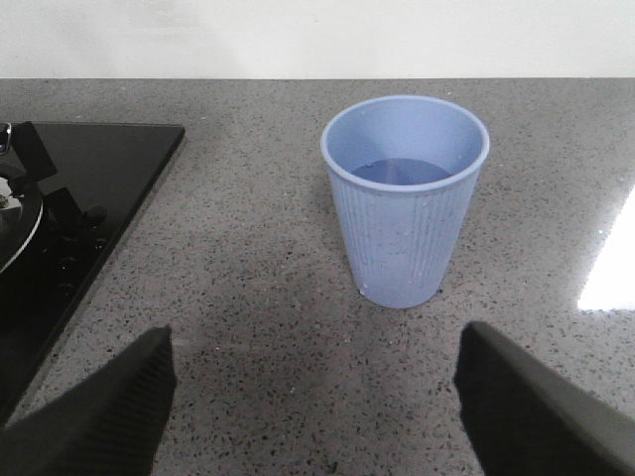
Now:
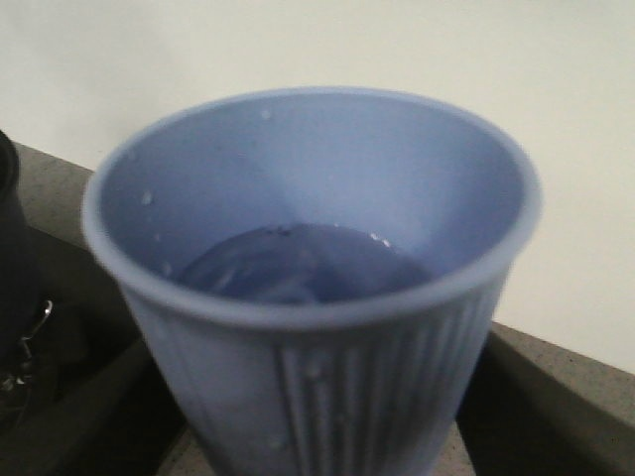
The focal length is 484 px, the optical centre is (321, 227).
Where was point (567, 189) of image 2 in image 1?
out of view
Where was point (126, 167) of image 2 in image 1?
moved
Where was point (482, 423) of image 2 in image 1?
on the gripper
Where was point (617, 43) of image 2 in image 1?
out of view
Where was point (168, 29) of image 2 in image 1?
out of view
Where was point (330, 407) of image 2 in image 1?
moved
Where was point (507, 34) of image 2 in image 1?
out of view
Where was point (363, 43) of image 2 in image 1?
out of view
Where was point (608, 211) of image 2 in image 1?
out of view
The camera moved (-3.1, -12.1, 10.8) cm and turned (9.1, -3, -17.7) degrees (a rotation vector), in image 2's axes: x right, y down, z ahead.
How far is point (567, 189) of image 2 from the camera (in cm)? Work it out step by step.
Match in image 1: out of view, so can't triangulate
Depth ≈ 33.7 cm
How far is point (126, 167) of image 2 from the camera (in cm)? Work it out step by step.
Match in image 1: it moved, so can't triangulate
Depth ≈ 9.7 cm
